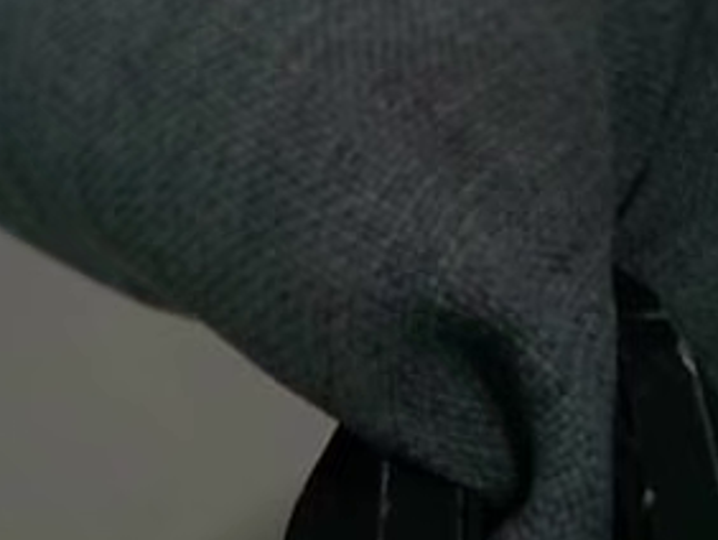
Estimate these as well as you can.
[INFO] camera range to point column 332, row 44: 3.1 in
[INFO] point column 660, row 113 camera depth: 4.2 in
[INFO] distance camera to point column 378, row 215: 2.8 in
